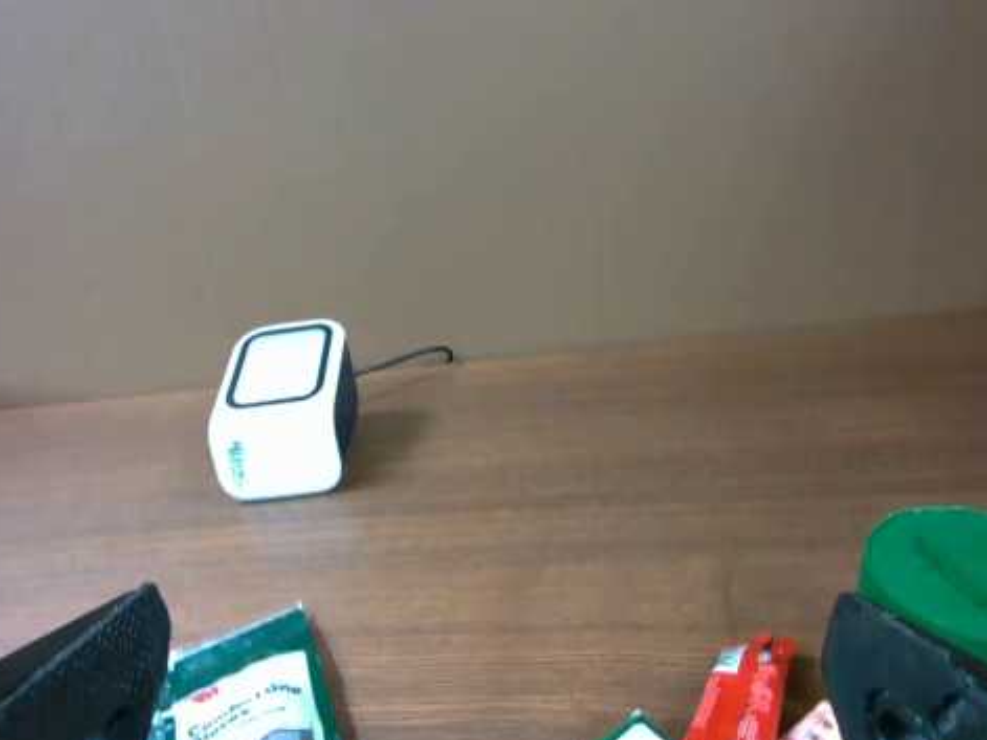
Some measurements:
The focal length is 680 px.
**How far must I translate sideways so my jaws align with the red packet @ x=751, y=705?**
right 9.5 centimetres

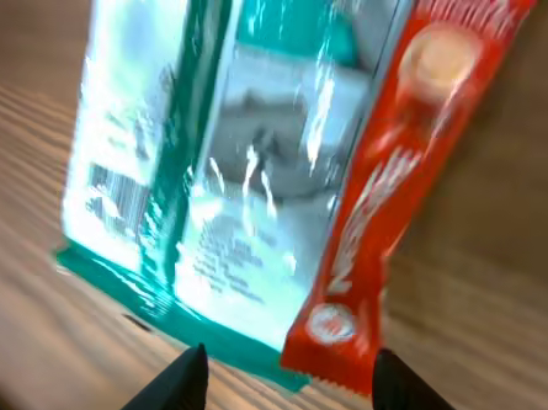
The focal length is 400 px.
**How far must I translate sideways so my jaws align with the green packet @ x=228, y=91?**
left 2.2 centimetres

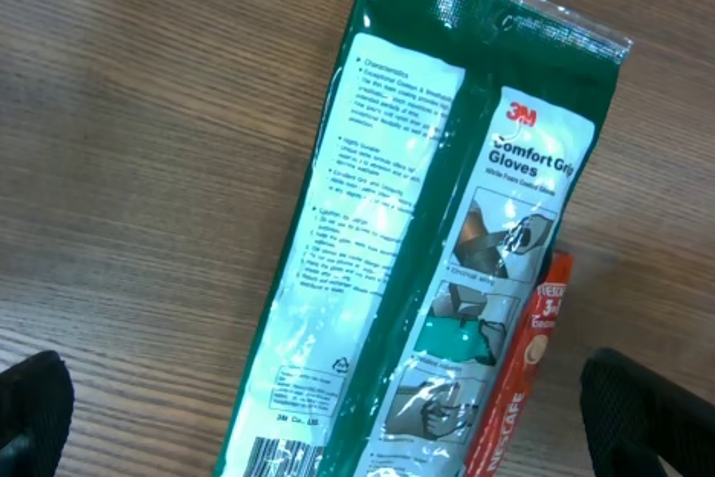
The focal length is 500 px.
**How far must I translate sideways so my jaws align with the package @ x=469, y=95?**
right 6.4 centimetres

